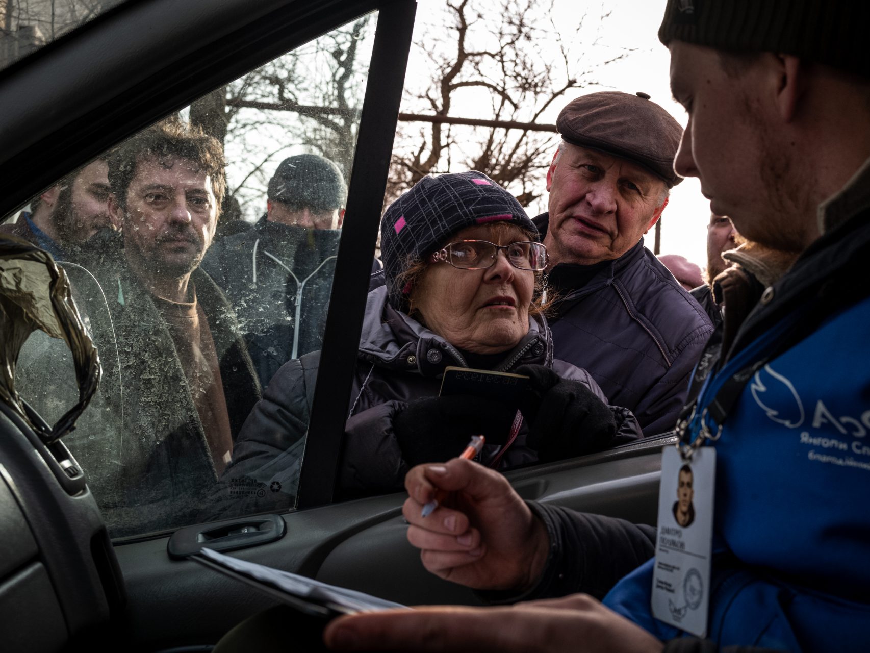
**Test: the id badge width greater than 0.03 m? Format: JSON**
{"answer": true}

**What is the length of the id badge at its widest or tallest, whichever is longer? (in m) Format: JSON**
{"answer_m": 0.147}

**Tell me the distance from the viewpoint to the plaid knit hat at [440, 220]. (in m) Format: JSON**
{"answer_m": 1.760}

**Give me the range from the camera to the flat cap. (in m) Format: JSON**
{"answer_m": 2.214}

**What is the Euclidean distance between the lanyard at [726, 383] and the id badge at [685, 541]? (in m) Format: JSON**
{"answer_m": 0.133}

